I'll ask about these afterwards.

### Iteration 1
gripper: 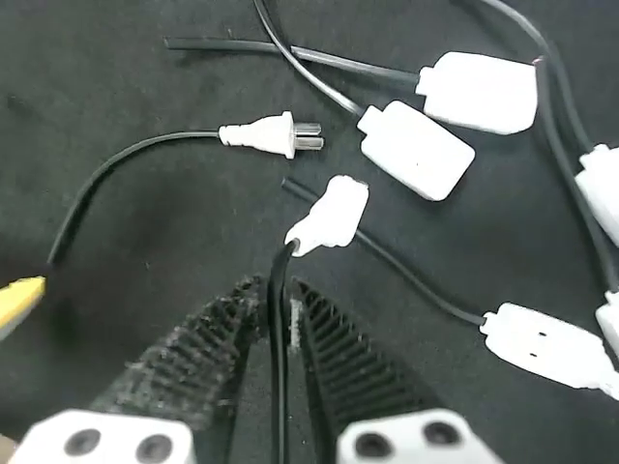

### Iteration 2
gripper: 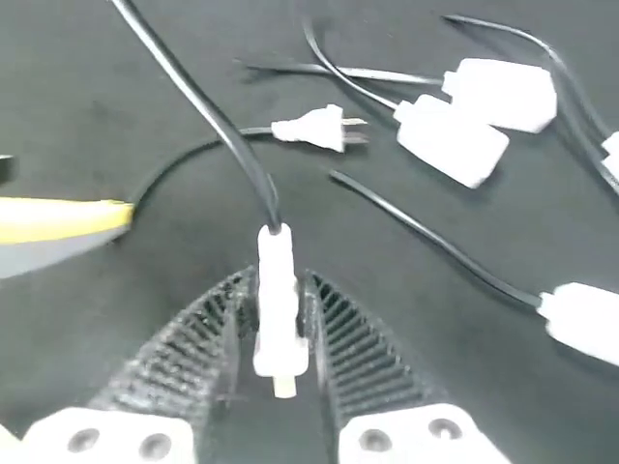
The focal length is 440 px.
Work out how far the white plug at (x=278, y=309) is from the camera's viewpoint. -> 0.124 m
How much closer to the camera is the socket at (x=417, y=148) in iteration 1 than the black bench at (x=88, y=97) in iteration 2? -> 0.075 m
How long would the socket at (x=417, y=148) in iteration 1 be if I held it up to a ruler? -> 0.056 m
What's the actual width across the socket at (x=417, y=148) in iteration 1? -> 0.033 m
